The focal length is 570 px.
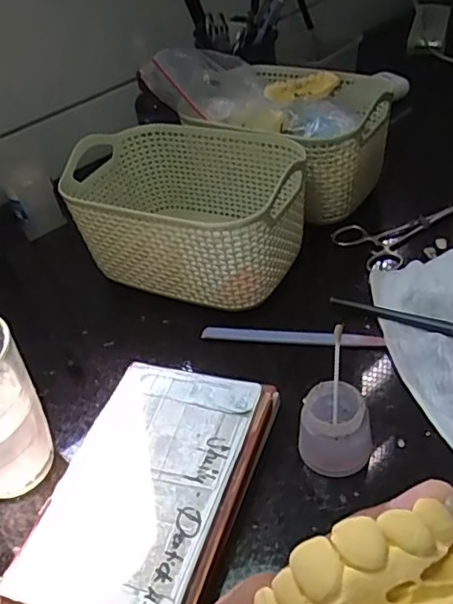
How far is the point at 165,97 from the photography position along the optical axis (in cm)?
47.6

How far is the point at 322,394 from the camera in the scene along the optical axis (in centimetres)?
30.5

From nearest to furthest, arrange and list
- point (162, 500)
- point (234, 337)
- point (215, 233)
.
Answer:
1. point (162, 500)
2. point (215, 233)
3. point (234, 337)

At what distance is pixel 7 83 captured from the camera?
709 millimetres

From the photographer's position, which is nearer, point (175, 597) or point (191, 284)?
point (175, 597)

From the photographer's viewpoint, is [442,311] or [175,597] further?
[442,311]

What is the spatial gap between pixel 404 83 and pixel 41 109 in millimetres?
432

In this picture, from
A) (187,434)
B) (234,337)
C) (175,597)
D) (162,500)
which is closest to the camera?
(175,597)

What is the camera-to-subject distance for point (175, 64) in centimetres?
46.9

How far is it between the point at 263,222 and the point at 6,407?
185 millimetres

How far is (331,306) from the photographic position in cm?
40.1

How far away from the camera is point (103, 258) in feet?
1.433

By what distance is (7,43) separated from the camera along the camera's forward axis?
68.5 centimetres

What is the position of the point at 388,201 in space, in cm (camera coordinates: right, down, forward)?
(15.4, -9.3, 54.0)

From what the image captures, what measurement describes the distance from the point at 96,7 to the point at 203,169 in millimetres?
301

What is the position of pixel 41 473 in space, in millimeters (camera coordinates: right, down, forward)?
(-106, 100, 327)

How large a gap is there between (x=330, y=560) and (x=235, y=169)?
39.3cm

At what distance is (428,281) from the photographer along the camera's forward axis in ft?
1.296

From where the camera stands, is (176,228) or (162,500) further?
(176,228)

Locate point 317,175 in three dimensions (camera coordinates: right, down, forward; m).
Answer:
(0.070, -0.094, 0.434)

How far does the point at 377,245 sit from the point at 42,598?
33.2 cm

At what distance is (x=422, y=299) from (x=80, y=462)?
247 mm

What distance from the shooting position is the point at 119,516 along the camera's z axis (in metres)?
0.279
